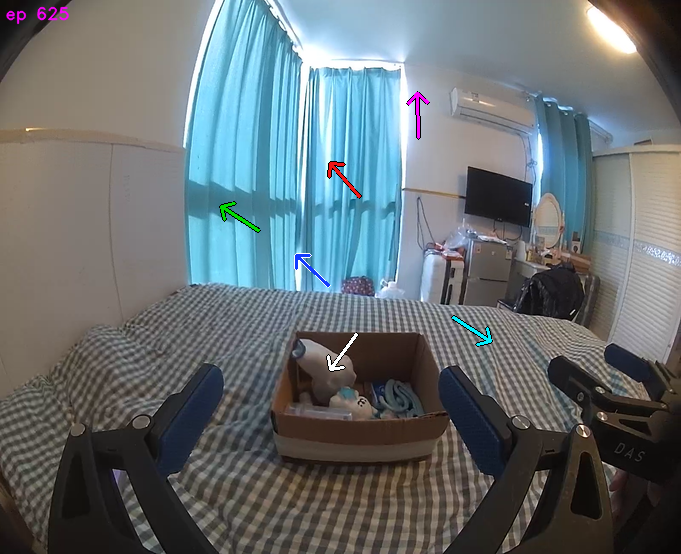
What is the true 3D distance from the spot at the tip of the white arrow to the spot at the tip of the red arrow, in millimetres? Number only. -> 2302
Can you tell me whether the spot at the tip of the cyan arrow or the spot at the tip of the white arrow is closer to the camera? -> spot at the tip of the white arrow
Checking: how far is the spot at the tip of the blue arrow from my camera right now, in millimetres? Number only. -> 2477
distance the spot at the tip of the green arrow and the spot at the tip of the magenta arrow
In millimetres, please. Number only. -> 2102
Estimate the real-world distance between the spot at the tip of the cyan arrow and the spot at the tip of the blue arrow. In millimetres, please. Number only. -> 2113
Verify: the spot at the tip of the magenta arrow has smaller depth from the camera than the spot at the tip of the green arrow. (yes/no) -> No.
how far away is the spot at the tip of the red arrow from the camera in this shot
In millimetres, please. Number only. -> 2259
